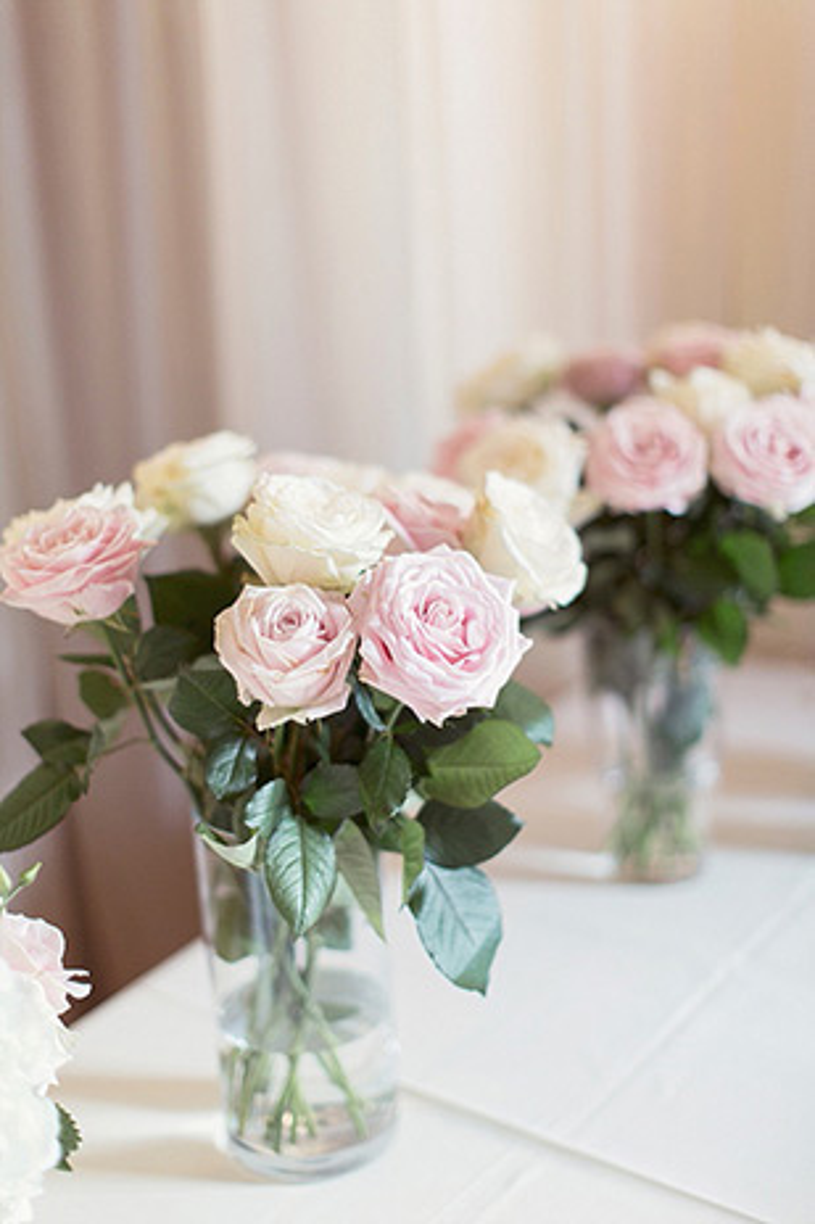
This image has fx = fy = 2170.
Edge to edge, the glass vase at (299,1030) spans 0.093 meters.
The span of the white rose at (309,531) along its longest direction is 0.074 meters.
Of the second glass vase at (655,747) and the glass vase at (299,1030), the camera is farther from the second glass vase.
